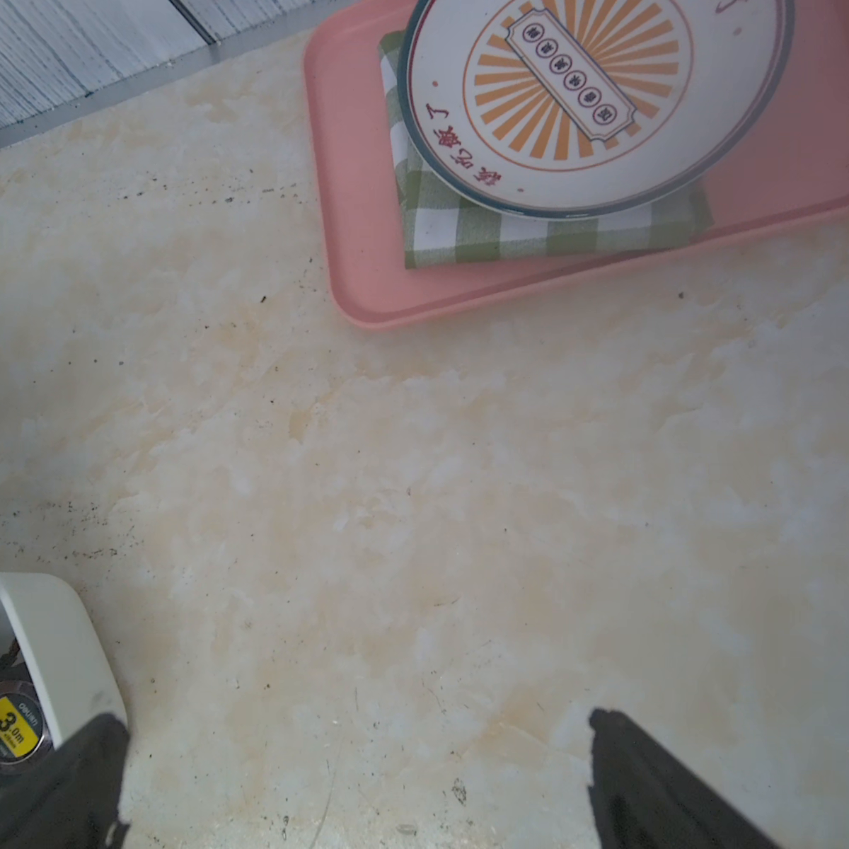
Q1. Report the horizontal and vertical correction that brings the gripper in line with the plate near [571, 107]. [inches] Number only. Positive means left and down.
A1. [-4.3, -5.0]

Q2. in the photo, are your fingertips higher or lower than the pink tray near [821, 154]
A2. lower

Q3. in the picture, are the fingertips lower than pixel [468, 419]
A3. yes

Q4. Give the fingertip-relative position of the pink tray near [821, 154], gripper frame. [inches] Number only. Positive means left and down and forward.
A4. [-9.4, -4.2, +9.0]

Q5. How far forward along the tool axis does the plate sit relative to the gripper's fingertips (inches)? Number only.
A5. 9.5

